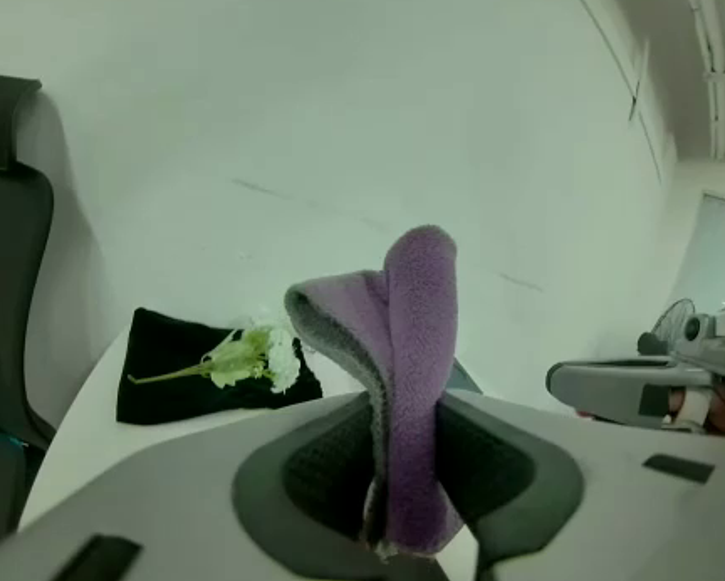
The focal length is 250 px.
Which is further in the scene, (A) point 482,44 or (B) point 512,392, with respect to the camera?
(B) point 512,392

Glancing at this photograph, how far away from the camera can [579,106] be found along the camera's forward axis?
542 mm

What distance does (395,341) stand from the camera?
10.1cm

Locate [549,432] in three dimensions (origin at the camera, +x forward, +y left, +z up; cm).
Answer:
(6.1, -5.6, -4.6)

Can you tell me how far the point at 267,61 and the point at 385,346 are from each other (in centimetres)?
51.7

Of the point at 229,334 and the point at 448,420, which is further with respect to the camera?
the point at 229,334

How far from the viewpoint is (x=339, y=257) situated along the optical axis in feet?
1.77

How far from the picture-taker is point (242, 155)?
0.40m

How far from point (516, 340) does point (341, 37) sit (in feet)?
3.61

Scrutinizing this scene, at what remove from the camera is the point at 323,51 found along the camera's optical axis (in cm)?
35.3

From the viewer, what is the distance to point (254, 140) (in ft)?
1.30

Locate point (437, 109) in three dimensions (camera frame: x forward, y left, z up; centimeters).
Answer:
(45.6, -15.3, 39.4)

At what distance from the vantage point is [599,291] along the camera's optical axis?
105.9cm

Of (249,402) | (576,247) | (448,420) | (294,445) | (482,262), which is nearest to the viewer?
(294,445)

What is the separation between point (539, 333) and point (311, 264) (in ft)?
3.32

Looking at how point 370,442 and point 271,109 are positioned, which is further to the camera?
point 271,109

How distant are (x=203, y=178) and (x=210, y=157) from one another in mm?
40

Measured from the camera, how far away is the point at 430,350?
0.321 ft

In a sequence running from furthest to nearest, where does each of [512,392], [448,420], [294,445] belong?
[512,392] → [448,420] → [294,445]

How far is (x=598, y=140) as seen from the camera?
627 millimetres

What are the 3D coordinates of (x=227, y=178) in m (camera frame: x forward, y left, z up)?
(0.411, 0.247, 0.194)

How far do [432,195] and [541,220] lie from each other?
449 mm

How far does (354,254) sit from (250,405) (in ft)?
1.14
